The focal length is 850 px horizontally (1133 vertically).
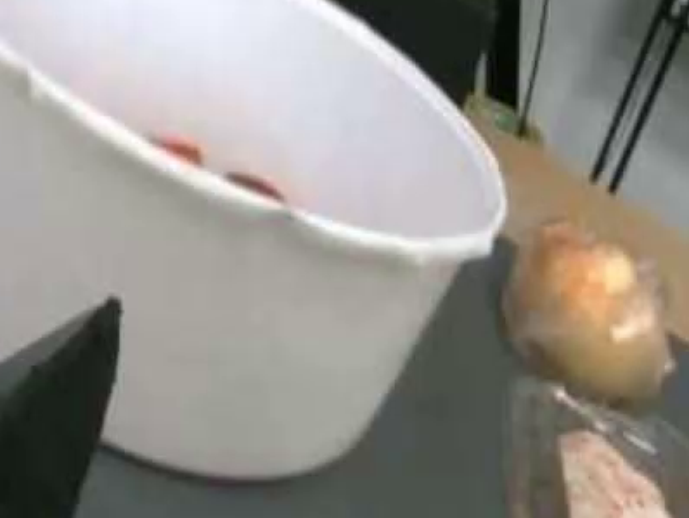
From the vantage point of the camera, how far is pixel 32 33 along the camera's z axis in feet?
1.211

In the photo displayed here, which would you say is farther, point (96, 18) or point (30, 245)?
point (96, 18)

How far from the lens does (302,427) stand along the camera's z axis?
29.3cm

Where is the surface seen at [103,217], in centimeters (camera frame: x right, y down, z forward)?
(-6.9, -0.9, 24.7)

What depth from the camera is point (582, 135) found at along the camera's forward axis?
124.79 inches

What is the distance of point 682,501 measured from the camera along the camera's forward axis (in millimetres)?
409

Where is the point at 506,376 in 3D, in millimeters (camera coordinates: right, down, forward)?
(88, 48, 449)

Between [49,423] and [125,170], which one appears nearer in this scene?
[49,423]

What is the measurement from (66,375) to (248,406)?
0.566 feet

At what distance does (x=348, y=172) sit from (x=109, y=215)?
0.179m

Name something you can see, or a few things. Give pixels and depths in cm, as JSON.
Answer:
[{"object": "bowl", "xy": [201, 181], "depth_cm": 23.2}]

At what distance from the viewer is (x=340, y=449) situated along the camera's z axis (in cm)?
32.3

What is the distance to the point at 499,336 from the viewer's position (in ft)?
1.579

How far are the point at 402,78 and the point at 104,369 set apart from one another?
30.6 centimetres

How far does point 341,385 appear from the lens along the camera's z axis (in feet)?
0.963

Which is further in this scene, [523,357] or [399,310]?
[523,357]

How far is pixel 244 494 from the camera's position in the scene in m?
0.299

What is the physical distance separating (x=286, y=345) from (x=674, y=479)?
0.815ft
